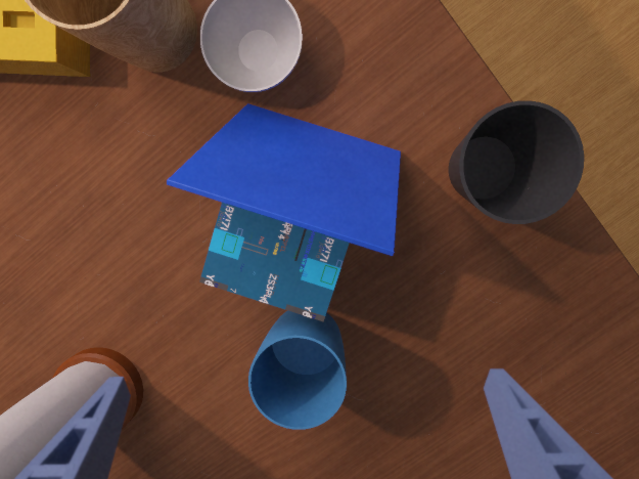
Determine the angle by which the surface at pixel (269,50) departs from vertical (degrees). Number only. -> 90
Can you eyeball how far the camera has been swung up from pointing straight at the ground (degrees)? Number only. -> 7
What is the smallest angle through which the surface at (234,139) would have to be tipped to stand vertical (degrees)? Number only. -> 27
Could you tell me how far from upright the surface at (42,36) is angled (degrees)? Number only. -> 90
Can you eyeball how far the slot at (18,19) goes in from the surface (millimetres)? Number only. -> 9
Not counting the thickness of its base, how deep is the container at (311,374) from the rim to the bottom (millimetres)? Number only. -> 96
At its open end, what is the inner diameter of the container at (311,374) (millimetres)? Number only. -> 74
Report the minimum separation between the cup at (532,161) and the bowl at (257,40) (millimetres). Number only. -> 154
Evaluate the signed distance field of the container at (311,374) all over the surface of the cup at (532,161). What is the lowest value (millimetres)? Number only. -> 154
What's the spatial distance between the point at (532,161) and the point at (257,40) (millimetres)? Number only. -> 270
